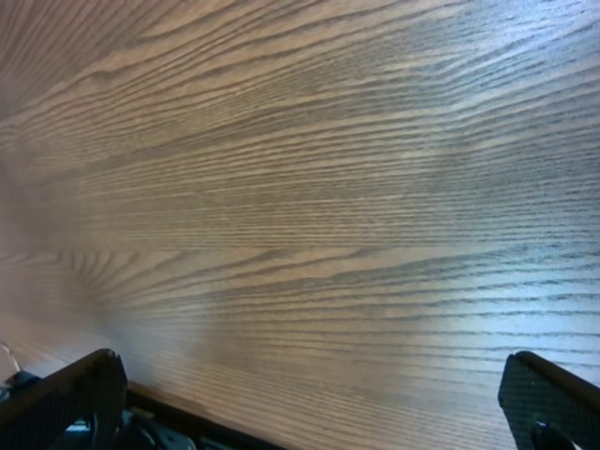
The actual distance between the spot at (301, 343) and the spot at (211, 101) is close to 19cm.
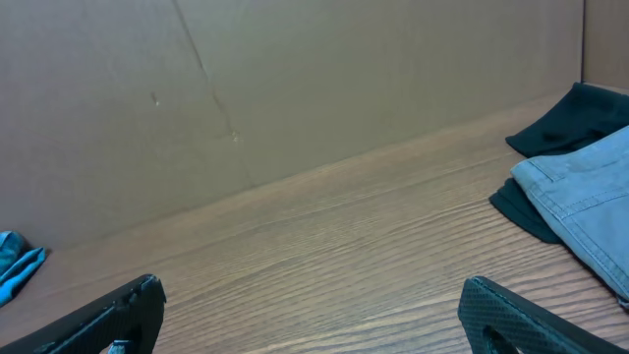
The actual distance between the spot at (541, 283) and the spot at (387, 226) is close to 17cm.
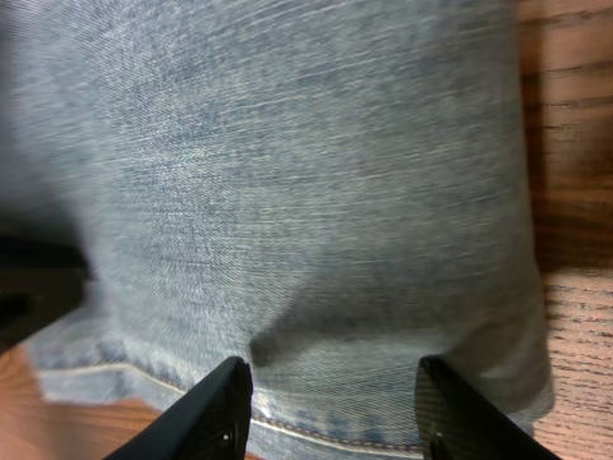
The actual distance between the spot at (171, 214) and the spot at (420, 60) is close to 9cm.
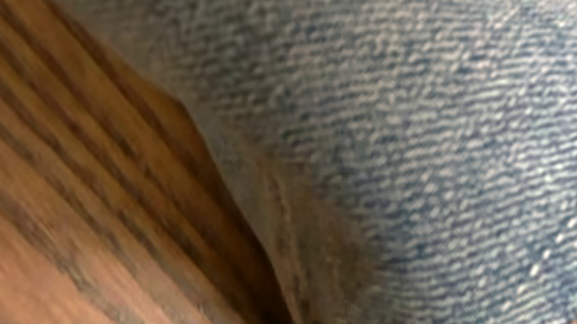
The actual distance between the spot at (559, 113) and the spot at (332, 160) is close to 3cm.
